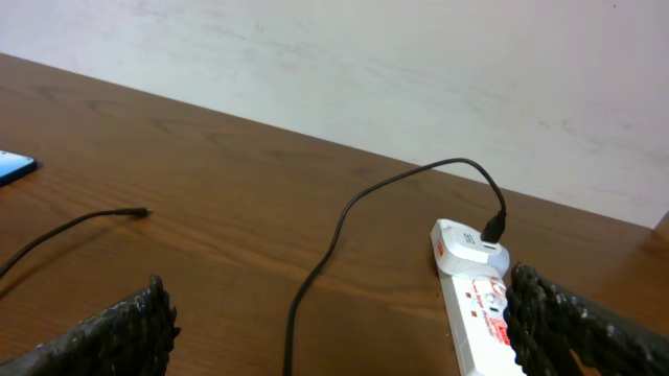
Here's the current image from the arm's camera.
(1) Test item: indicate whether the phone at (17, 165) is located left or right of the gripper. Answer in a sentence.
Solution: For alignment with the phone at (17, 165), the direction of travel is left.
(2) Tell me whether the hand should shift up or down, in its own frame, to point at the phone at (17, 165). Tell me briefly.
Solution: It's down in the gripper's frame.
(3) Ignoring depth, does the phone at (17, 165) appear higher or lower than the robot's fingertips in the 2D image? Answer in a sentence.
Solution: The phone at (17, 165) is higher in the 2D image.
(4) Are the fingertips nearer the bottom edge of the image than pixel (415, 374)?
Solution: No.
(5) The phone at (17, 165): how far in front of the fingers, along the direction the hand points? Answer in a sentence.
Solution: The approach depth from the fingertips to the phone at (17, 165) is about 26.0 cm.
